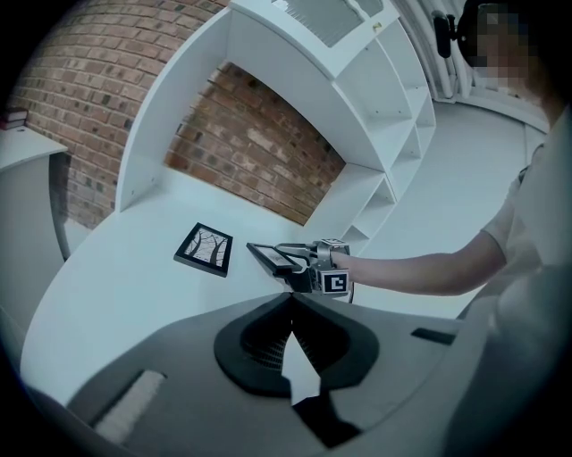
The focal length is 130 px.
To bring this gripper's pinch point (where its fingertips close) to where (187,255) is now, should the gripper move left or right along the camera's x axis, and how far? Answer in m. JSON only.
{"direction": "left", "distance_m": 0.207}

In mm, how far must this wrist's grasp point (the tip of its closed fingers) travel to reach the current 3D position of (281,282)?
257

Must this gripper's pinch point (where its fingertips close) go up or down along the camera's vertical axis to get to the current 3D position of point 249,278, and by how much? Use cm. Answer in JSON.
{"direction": "down", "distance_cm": 6.5}

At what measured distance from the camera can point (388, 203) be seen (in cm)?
64.2

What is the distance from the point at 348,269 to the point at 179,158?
0.645 m

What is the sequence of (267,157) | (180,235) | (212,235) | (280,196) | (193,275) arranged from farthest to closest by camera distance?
(280,196) > (267,157) > (212,235) > (180,235) > (193,275)

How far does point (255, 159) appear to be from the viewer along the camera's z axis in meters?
0.522

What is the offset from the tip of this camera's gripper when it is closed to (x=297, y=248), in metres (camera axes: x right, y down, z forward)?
(0.013, -0.004, 0.209)

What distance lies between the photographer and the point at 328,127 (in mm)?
423

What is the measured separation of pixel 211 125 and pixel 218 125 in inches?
1.05

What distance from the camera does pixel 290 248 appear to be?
0.323 m

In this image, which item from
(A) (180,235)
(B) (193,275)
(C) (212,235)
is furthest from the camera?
(C) (212,235)

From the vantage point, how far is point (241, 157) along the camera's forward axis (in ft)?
1.632

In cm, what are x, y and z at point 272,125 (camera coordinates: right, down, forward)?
(-6.5, -42.0, 47.2)

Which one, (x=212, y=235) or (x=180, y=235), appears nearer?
(x=180, y=235)

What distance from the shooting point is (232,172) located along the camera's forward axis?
1.688ft

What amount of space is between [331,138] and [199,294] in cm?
66.4

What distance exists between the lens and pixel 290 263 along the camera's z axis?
319mm

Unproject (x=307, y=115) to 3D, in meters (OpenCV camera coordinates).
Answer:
(0.074, -0.424, 0.419)

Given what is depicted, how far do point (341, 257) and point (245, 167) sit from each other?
50.0 cm

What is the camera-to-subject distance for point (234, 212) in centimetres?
52.1

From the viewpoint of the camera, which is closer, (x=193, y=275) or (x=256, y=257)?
(x=193, y=275)

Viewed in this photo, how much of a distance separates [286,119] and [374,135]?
1.377 feet

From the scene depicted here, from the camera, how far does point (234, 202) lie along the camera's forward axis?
0.509 meters

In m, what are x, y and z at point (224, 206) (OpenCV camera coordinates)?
(-0.246, -0.083, 0.493)

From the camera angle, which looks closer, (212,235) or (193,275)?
(193,275)

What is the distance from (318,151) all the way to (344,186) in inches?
8.58
